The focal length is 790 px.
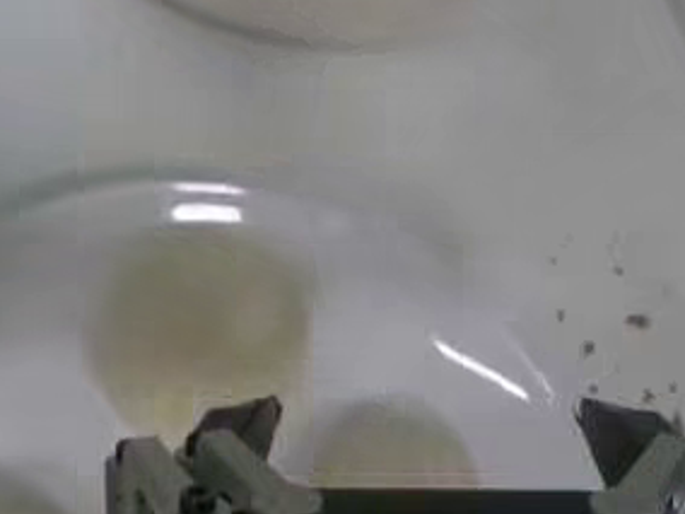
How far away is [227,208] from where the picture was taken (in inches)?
13.04

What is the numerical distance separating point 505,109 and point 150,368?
0.825 feet

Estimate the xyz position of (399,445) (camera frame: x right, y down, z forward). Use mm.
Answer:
(24, 79, 335)

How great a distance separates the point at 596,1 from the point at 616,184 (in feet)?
0.496

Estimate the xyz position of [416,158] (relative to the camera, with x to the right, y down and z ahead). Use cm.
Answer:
(3.9, -5.2, 41.0)

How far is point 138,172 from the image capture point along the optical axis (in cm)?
35.3

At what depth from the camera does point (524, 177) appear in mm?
430

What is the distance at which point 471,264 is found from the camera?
39.3cm

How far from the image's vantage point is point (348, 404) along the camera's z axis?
33.5 centimetres

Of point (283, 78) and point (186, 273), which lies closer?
point (186, 273)

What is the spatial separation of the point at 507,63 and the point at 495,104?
0.037 m

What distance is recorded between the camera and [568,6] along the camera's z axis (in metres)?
0.511

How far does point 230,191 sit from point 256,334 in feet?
0.197

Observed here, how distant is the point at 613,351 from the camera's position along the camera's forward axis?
1.312ft

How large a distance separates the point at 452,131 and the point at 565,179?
0.072m

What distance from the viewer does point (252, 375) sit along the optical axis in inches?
12.75

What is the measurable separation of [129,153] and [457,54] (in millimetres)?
202

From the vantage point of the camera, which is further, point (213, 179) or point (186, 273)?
point (213, 179)

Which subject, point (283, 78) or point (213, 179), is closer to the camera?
point (213, 179)

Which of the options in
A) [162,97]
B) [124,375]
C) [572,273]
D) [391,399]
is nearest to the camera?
[124,375]

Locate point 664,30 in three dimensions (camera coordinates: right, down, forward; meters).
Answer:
(0.227, -0.160, 0.536)

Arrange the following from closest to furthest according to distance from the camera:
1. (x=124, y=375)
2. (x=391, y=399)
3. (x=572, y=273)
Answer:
(x=124, y=375) → (x=391, y=399) → (x=572, y=273)

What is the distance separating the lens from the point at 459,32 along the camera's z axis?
46.3 cm
